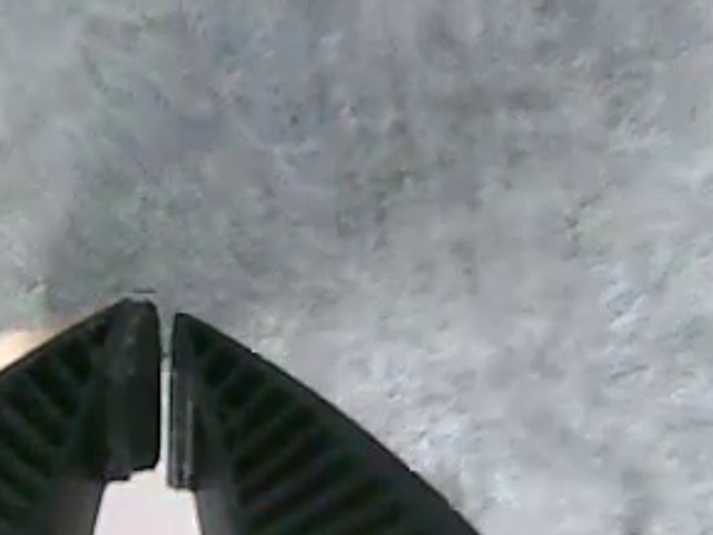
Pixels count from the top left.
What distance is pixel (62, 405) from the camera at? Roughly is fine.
around 115 mm

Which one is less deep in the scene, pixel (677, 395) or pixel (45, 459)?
pixel (45, 459)

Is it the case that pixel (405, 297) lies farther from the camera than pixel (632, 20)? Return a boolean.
true

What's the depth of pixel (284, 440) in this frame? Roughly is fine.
around 111 mm

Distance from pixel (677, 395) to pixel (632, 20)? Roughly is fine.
around 82 mm

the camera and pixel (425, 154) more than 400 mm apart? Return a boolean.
false

